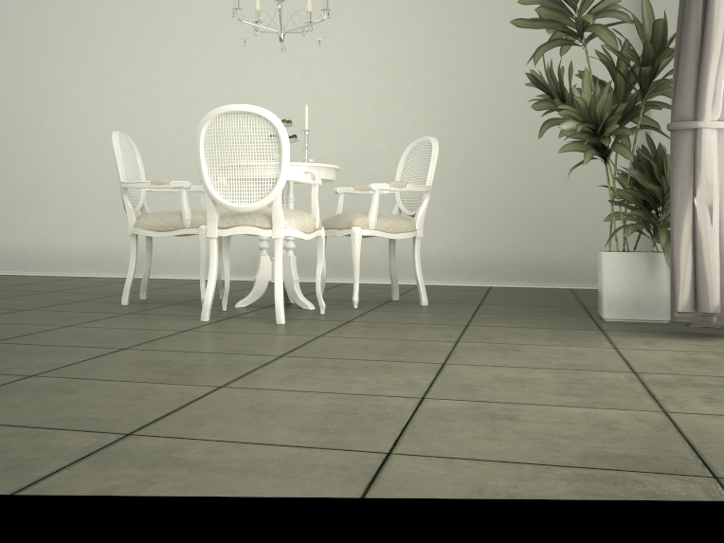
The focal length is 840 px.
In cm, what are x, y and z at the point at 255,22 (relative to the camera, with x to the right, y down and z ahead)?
(-67, -157, 511)

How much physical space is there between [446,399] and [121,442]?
910 mm

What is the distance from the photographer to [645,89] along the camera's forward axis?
4210 mm

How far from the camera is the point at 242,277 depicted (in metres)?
7.46

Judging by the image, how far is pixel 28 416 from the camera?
205cm

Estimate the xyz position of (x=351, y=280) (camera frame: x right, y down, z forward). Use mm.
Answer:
(-95, 70, 7269)

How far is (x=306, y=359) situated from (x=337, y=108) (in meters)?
4.56

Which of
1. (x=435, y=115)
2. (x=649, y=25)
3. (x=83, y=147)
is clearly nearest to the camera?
(x=649, y=25)

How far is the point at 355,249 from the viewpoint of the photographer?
4916 millimetres

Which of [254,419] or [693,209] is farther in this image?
[693,209]

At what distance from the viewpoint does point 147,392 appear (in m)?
2.36

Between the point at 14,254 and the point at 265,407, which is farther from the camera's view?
the point at 14,254

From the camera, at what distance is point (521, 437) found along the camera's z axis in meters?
1.95

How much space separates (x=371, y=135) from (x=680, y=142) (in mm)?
3742

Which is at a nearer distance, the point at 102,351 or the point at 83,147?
the point at 102,351

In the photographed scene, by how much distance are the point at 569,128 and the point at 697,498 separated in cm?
305

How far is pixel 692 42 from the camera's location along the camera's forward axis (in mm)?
3490

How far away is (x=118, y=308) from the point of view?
4752 mm

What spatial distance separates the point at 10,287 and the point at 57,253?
160 centimetres

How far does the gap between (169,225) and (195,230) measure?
16 centimetres

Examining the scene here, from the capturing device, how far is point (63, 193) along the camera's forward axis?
776 centimetres

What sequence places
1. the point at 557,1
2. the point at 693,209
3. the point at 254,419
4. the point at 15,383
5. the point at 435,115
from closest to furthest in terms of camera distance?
the point at 254,419 < the point at 15,383 < the point at 693,209 < the point at 557,1 < the point at 435,115

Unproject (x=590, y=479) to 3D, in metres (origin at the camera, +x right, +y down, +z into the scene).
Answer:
(0.42, 0.38, 1.64)
